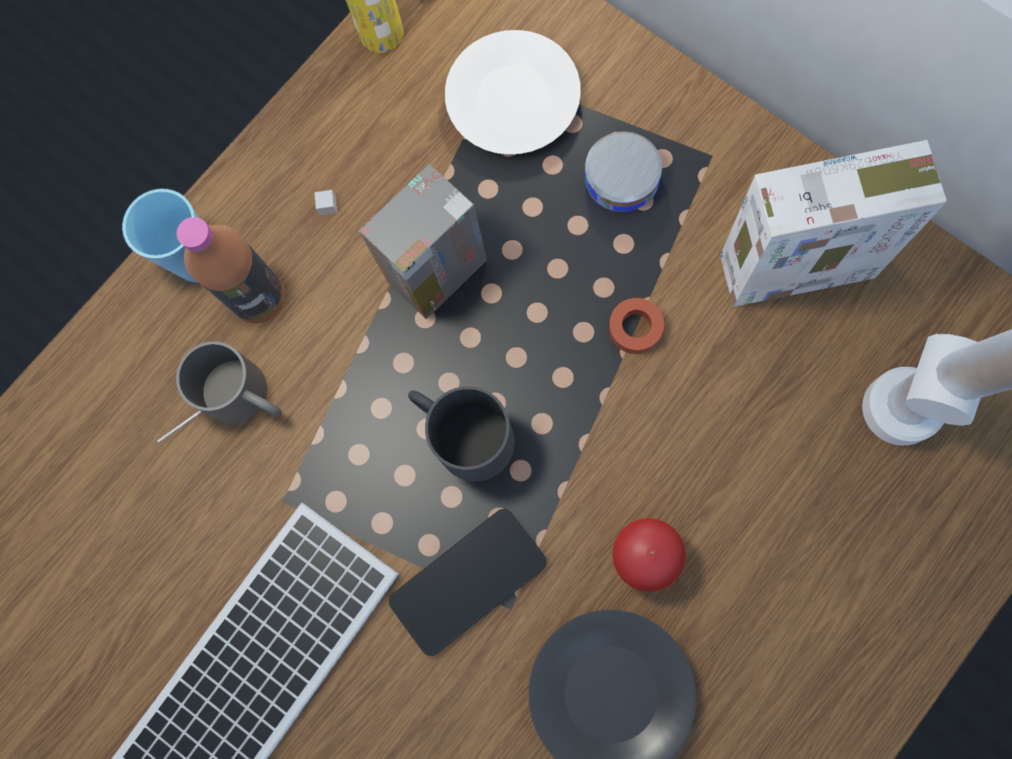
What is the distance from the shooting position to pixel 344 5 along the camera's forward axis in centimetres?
221.9

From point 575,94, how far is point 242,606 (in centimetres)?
67.6

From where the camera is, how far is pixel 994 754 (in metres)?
1.800

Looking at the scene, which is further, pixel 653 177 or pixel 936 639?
pixel 653 177

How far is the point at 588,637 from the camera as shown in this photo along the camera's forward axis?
1020 millimetres

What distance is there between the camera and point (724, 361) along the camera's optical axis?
108.5 cm

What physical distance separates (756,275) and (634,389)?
0.599ft

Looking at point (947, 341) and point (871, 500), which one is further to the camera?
point (871, 500)

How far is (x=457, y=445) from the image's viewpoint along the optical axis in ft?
3.537

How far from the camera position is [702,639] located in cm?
102.3

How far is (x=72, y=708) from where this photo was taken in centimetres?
104.6

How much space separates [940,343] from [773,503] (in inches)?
9.56

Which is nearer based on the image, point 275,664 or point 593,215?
point 275,664

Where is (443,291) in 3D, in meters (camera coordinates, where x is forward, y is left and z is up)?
(1.089, 0.069, 0.096)

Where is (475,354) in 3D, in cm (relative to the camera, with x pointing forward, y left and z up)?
(110.3, 3.4, 2.8)

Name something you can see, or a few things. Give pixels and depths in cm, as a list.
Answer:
- box [829,222]: 88.7 cm

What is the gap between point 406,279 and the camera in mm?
978

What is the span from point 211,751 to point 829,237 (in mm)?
792
